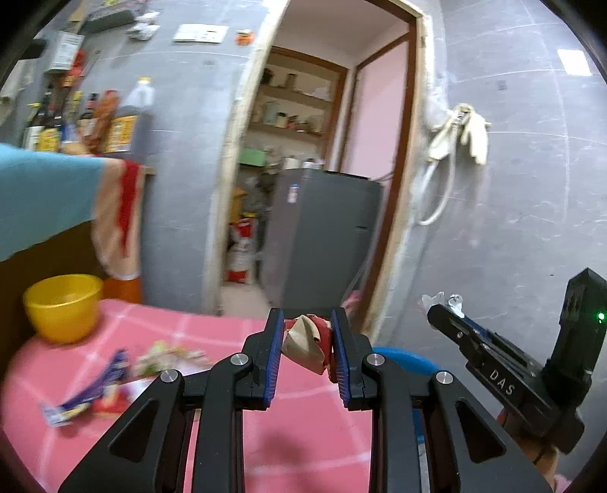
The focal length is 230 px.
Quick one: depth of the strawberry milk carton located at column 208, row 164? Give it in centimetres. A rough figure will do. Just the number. no strawberry milk carton in view
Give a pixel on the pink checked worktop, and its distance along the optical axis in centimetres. column 304, row 436, 19 centimetres
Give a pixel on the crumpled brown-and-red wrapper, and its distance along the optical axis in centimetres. column 305, row 341, 10 centimetres
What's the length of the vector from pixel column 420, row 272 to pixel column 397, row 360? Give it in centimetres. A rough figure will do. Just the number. 57
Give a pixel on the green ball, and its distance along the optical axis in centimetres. not in this picture
